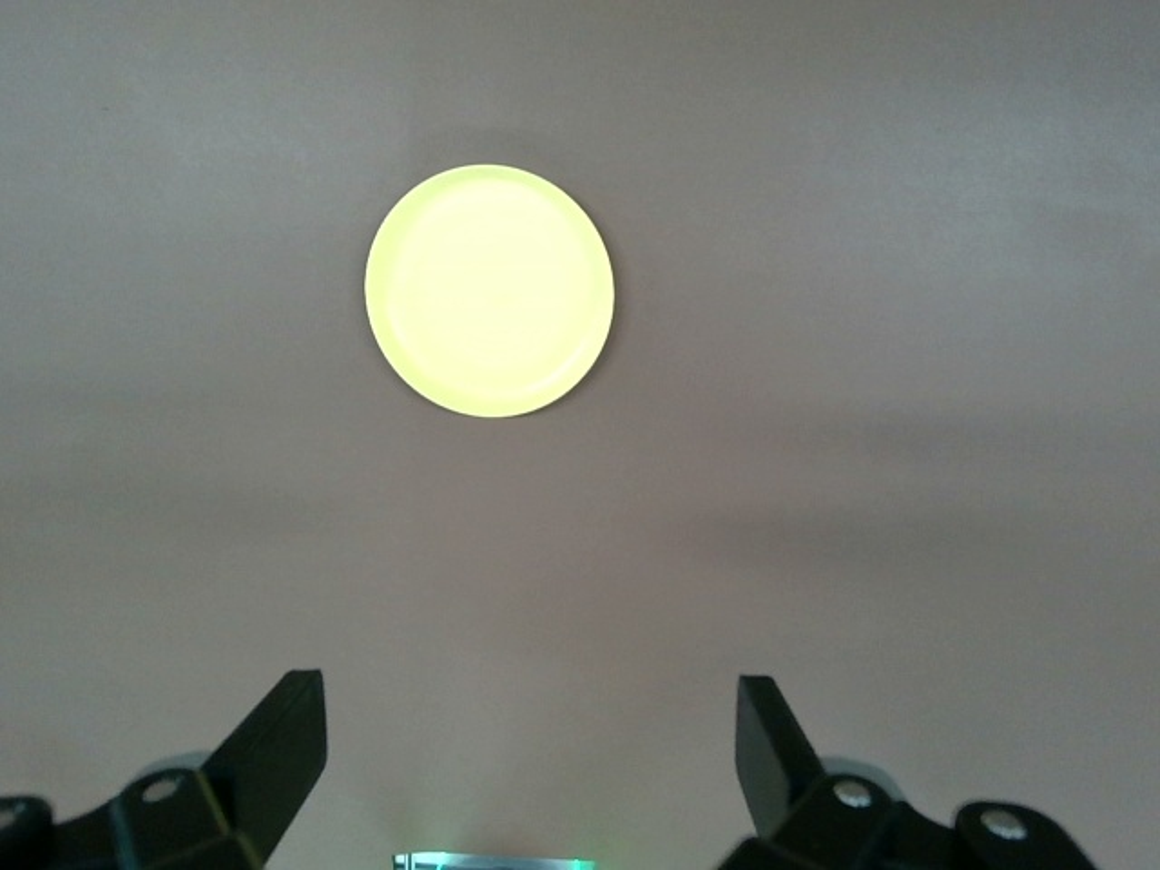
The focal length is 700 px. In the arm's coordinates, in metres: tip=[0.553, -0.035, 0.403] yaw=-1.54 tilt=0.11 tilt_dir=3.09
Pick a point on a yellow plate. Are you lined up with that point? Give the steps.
Yellow plate: at (490, 270)
Where the gripper would land: (570, 397)
Gap right in the picture ~ -0.059 m
Gap up in the picture ~ 0.099 m
Picture right, in the arm's axes = (cos(yaw), sin(yaw)) = (cos(-1.54), sin(-1.54)) = (0.031, -1.000)
Picture up, in the arm's axes = (-sin(yaw), cos(yaw)) = (1.000, 0.031)
Move = gap right * picture right + gap up * picture up = -0.059 * (0.031, -1.000) + 0.099 * (1.000, 0.031) = (0.097, 0.062) m
New position = tip + move = (0.553, -0.035) + (0.097, 0.062) = (0.650, 0.027) m
Distance to move = sqrt(0.097**2 + 0.062**2) = 0.115 m
Lined up (within 0.02 m)? 0.115 >= 0.02, so no
